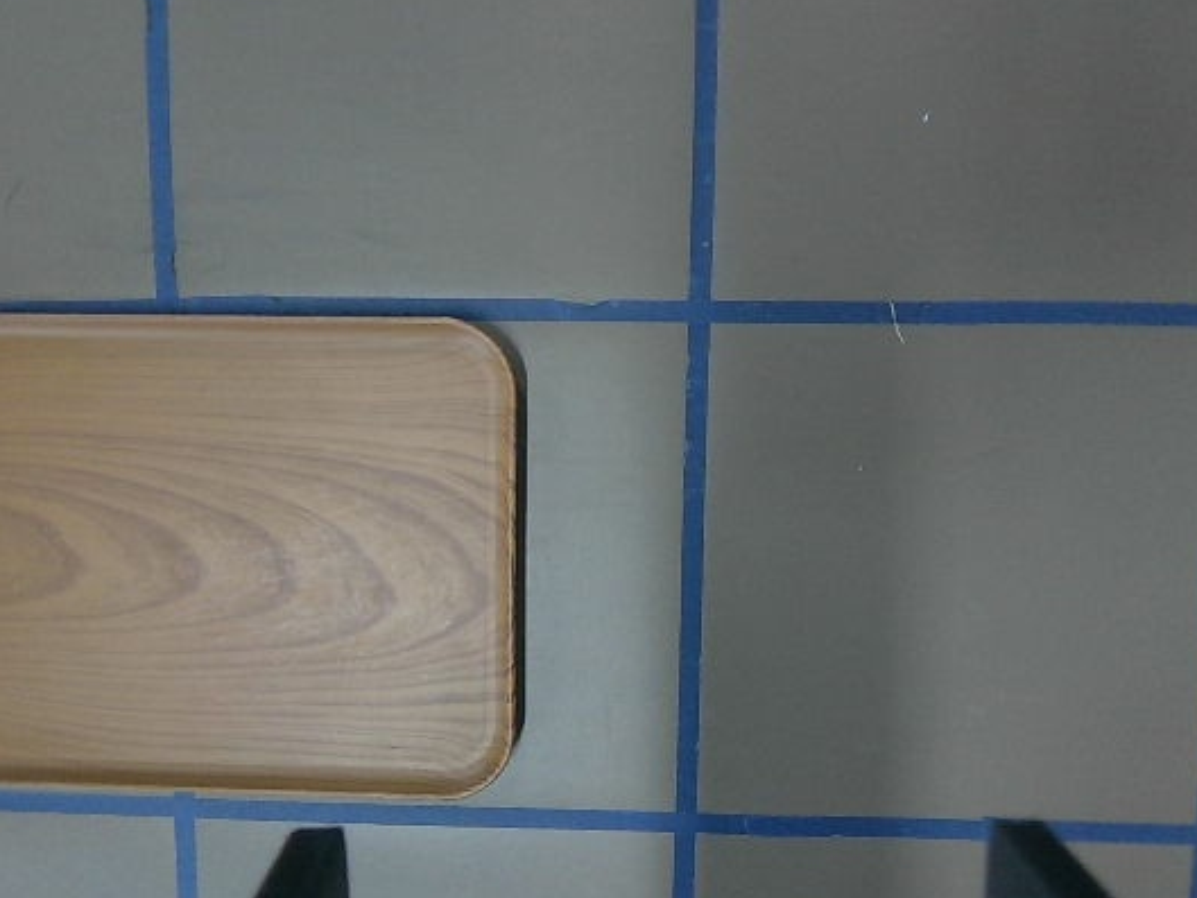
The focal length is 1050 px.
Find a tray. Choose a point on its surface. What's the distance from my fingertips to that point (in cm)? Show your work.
Where the fingertips would meet: at (659, 849), depth ≈ 16.0 cm
Tray: at (177, 550), depth ≈ 49.2 cm
Ahead = object depth - fingertip depth = 49.2 - 16.0 = 33.2 cm
Right of the fingertips ≈ -20.2 cm
Down from the fingertips ≈ -2.0 cm
Straight-line distance = √(ahead² + right² + down²) = √(33.2² + (-20.2)² + (-2.0)²) = 38.9 cm
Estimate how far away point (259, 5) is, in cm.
46.2
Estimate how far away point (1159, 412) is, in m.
0.467
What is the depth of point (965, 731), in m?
0.488
